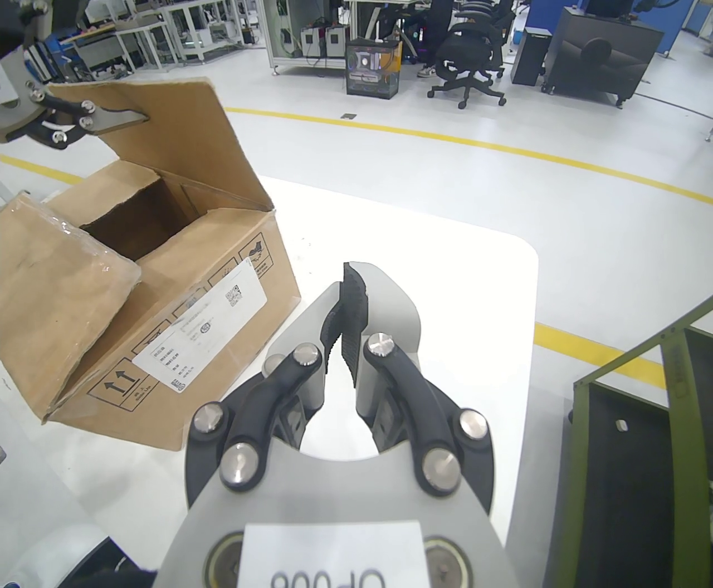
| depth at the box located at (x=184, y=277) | 22.7 cm |
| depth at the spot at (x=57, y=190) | 193.8 cm |
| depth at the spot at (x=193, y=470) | 6.1 cm |
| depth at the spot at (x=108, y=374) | 18.9 cm |
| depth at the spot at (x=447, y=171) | 166.2 cm |
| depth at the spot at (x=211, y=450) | 6.4 cm |
